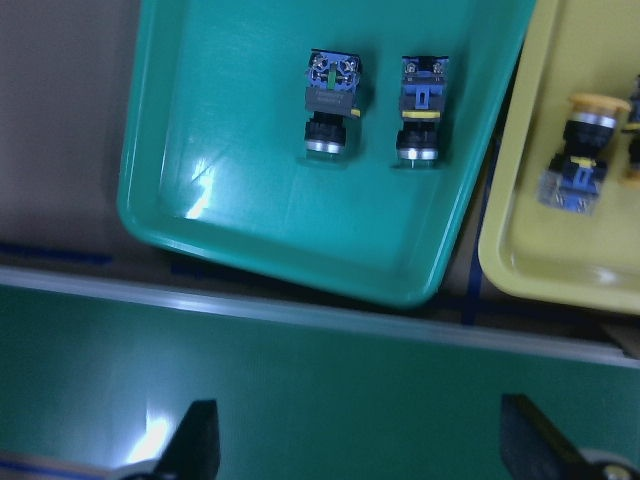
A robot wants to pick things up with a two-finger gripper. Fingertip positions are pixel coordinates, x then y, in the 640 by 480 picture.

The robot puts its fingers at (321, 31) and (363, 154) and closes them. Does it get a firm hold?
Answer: Yes

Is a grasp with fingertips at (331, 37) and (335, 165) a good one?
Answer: Yes

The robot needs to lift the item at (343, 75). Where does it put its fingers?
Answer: [[294, 103], [375, 104]]

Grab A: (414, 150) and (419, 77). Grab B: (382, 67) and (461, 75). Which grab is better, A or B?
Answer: B

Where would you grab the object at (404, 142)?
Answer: [[380, 113], [453, 115]]

